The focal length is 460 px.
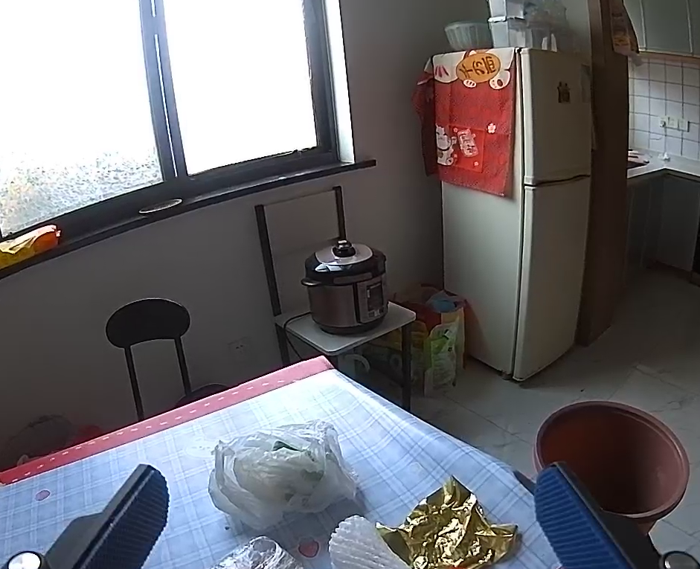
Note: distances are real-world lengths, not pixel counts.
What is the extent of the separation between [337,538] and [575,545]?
15.21 inches

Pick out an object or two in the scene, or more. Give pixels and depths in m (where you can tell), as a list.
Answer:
- fridge (538, 216): 1.599 m
- white plastic bag (283, 471): 0.499 m
- gold foil wrapper (451, 531): 0.452 m
- black chair (147, 332): 1.149 m
- white foam net sleeve (380, 564)
- blue checked tablecloth (2, 526): 0.482 m

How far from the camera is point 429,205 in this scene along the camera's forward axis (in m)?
2.099

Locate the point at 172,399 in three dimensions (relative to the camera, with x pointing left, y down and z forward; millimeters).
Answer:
(667, 416, 1593)

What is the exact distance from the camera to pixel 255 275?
1.689 metres

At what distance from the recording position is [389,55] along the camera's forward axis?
69.65 inches

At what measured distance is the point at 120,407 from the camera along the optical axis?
145.5cm

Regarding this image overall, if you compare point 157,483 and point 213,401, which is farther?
point 213,401

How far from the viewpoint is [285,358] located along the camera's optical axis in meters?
1.847

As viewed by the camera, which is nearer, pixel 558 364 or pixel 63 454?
pixel 63 454

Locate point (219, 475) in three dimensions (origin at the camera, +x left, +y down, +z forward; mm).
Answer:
(155, 221, 490)

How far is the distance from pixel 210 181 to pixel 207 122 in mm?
229

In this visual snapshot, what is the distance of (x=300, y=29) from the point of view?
169.2 centimetres

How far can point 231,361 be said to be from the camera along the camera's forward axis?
172.0 cm

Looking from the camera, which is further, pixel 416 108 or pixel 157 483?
pixel 416 108

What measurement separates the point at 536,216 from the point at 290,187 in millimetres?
917

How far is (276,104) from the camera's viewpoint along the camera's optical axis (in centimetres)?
173.8

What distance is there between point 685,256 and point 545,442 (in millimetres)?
2997
